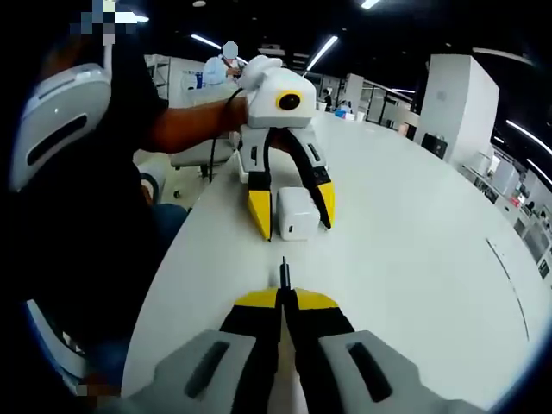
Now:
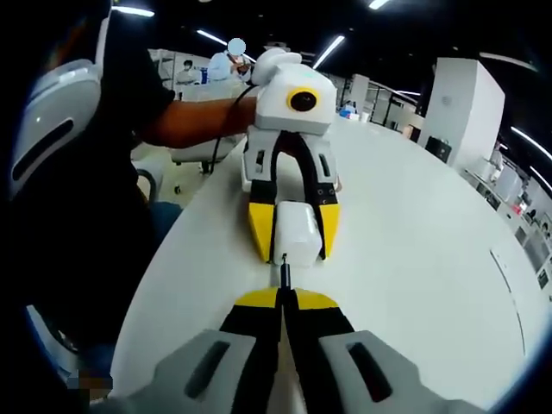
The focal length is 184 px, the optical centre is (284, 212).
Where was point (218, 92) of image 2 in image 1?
[213, 96]
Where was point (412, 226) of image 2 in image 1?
[407, 216]
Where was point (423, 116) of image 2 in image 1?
[418, 113]
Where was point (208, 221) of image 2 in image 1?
[213, 215]
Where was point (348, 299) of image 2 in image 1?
[346, 281]
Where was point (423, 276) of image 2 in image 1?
[419, 261]
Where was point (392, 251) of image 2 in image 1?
[388, 238]
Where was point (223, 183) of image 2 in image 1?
[223, 177]
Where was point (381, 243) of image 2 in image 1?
[376, 231]
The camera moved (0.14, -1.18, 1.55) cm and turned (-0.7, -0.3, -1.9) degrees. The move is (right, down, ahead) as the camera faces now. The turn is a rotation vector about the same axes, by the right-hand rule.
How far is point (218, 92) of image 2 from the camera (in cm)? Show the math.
In image 1: (213, 96)
Lens distortion: too large to triangulate
Depth by eye ≈ 126.4 cm
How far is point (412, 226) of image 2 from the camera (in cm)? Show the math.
In image 1: (407, 216)
Lens distortion: too large to triangulate
Depth by eye ≈ 23.9 cm
